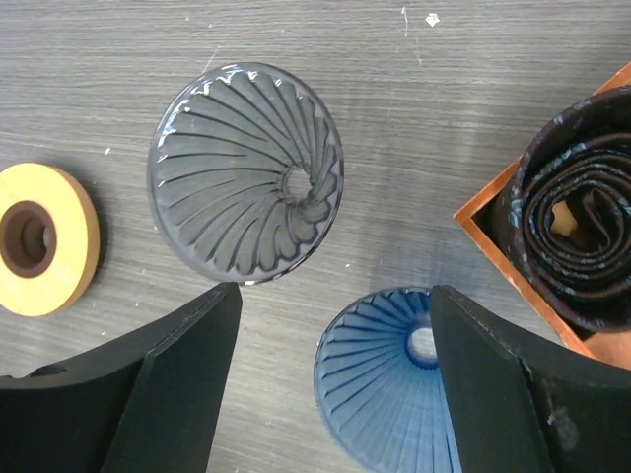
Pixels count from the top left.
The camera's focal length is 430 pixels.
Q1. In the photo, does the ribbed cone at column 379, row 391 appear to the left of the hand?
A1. No.

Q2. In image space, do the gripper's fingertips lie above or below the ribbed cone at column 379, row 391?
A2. Above.

